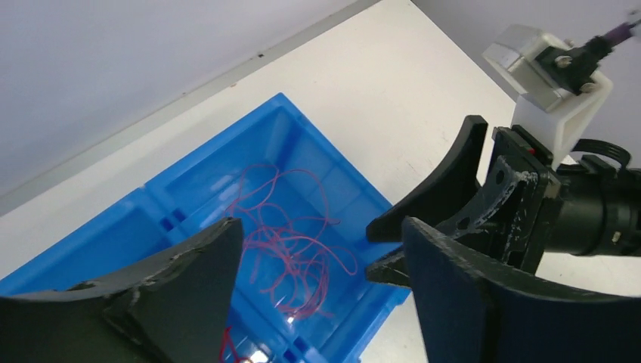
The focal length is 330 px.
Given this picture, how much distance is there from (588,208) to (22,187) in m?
0.486

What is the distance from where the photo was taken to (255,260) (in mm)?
360

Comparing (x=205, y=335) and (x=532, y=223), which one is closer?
(x=205, y=335)

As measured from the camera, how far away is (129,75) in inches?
12.93

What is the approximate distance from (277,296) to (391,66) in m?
0.398

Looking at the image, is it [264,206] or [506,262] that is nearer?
[506,262]

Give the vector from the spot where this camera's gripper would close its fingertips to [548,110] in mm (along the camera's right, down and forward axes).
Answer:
(118, -57, 20)

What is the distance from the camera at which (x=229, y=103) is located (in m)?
0.431

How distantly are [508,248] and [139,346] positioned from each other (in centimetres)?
18.3

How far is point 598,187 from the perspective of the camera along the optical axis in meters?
0.191

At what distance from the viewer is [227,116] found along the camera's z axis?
425 mm

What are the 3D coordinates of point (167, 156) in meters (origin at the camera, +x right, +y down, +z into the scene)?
(-0.186, -0.032, 0.385)

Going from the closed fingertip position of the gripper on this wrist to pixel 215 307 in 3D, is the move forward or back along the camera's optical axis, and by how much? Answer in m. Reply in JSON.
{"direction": "back", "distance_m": 0.036}

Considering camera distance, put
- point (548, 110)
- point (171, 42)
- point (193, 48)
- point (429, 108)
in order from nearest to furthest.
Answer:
point (548, 110) < point (171, 42) < point (193, 48) < point (429, 108)

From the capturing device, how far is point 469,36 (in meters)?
0.624

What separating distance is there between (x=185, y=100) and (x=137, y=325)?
1.316 feet

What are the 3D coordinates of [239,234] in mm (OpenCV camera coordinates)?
(-38, 22, 147)

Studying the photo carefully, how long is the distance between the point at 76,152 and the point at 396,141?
399 mm

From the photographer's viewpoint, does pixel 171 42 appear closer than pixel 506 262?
No

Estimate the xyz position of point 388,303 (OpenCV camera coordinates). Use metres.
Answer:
(0.064, 0.121, 0.332)

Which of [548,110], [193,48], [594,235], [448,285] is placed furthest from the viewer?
[193,48]

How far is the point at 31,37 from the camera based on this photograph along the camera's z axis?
23.3cm

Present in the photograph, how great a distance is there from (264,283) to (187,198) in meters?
0.121

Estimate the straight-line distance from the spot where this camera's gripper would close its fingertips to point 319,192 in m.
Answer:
0.217

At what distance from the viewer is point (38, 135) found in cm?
30.4

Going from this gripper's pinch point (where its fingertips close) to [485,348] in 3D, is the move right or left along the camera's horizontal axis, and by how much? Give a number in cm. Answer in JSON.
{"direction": "right", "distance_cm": 3.7}

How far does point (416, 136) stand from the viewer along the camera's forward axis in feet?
1.634
